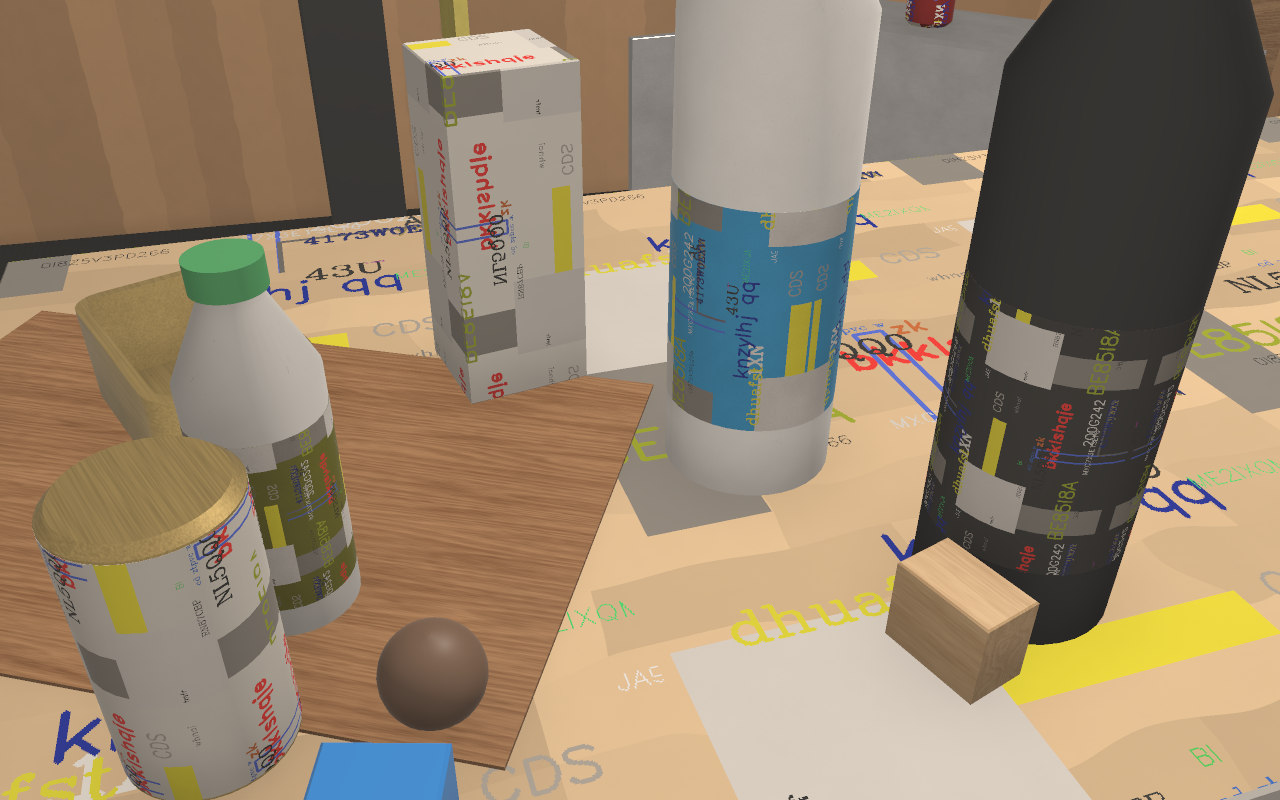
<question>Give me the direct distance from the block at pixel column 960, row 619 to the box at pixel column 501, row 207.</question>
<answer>12.1 inches</answer>
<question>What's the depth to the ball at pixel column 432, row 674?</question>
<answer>15.7 inches</answer>
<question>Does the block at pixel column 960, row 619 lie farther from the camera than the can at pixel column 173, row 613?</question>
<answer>Yes</answer>
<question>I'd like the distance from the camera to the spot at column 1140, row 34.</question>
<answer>13.5 inches</answer>
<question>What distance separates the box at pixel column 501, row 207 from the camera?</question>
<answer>22.3 inches</answer>
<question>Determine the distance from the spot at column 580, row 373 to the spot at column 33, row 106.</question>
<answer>108.7 inches</answer>
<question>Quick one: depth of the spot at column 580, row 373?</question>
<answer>25.4 inches</answer>
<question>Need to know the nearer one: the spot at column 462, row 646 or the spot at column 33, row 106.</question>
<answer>The spot at column 462, row 646</answer>
